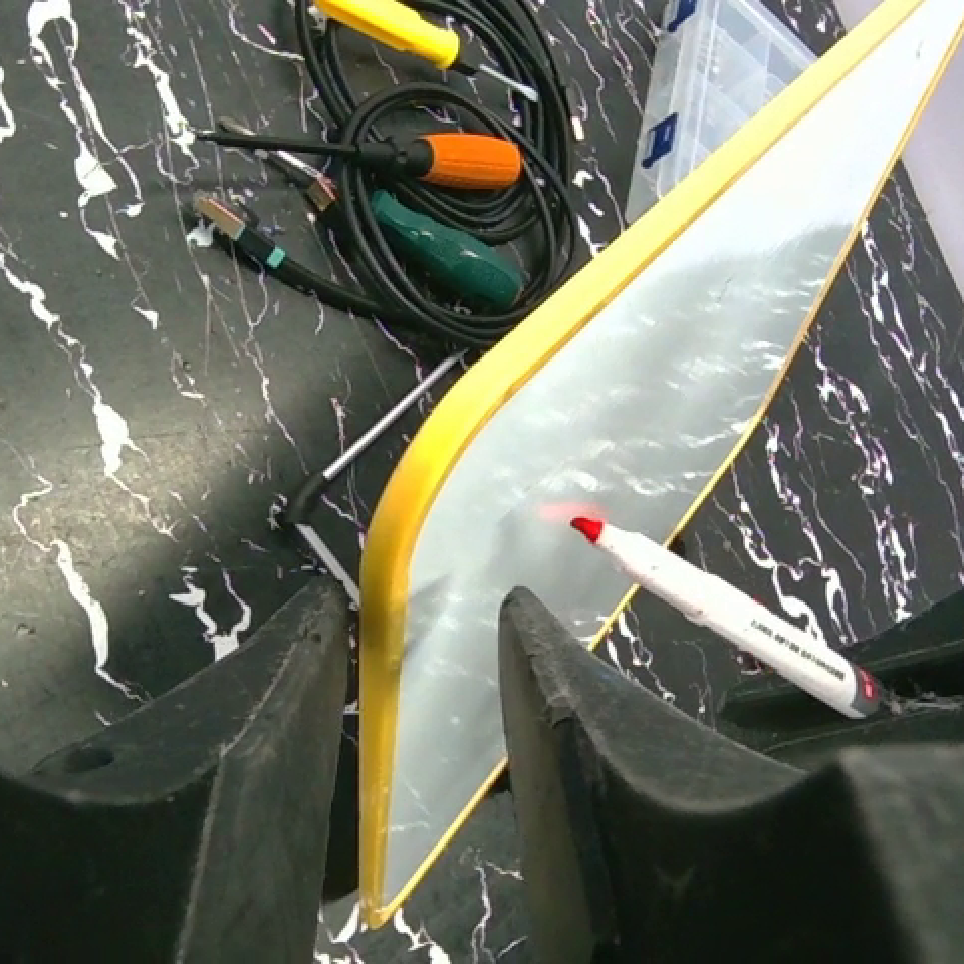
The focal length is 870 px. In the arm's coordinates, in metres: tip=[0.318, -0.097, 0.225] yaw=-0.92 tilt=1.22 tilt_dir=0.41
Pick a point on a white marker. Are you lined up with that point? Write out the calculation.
White marker: at (705, 597)
Where the gripper would land if it went straight down: (418, 593)
Error right in the image ≈ 0.053 m
Error up in the image ≈ 0.001 m
Image right, in the arm's axes = (cos(yaw), sin(yaw)) = (cos(-0.92), sin(-0.92)) = (0.606, -0.796)
Image up, in the arm's axes = (-sin(yaw), cos(yaw)) = (0.796, 0.606)
Move = error right × image right + error up × image up = 0.053 × (0.606, -0.796) + 0.001 × (0.796, 0.606) = (0.033, -0.042) m
Goal = tip + move = (0.318, -0.097) + (0.033, -0.042) = (0.351, -0.139) m
Distance to move = √(0.033² + (-0.042)²) = 0.053 m
Lined up (within 0.02 m)? 0.053 ≥ 0.02, so no
